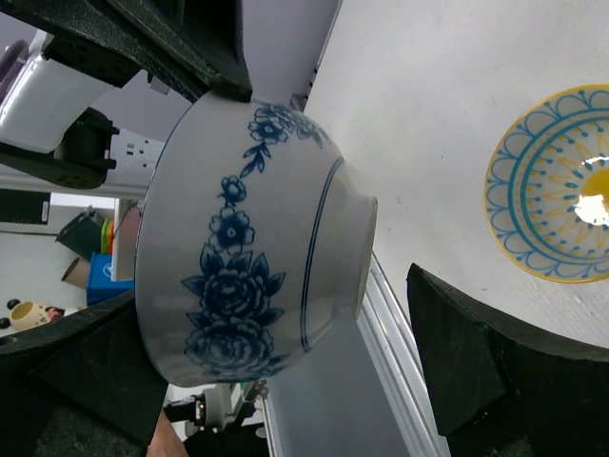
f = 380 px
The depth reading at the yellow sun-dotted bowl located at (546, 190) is 28 cm.
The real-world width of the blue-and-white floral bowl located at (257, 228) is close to 7 cm.
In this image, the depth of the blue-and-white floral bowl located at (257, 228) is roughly 10 cm.
